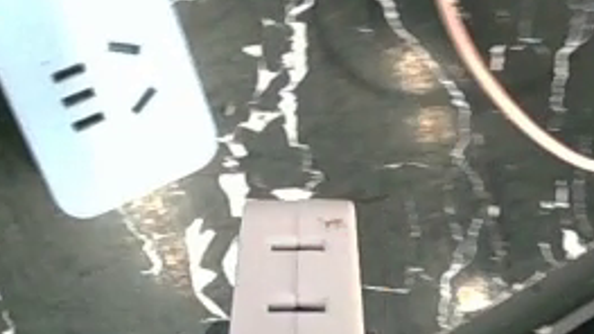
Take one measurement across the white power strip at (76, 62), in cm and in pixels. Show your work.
Physical size ≈ 4.4 cm
Edge pixels: (2, 93), (178, 22)
Size in the image = √((178 - 2)² + (93 - 22)²) = 190 px
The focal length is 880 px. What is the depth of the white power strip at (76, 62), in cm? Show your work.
Distance = focal length · physical size / size in the image = 880 · 4.4 / 190 = 20.4 cm
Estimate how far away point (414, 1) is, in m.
0.271
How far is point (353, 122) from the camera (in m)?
0.276
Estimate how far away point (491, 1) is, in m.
0.284
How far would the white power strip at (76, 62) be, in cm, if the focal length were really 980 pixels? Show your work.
Distance = focal length · physical size / size in the image = 980 · 4.4 / 190 = 22.7 cm
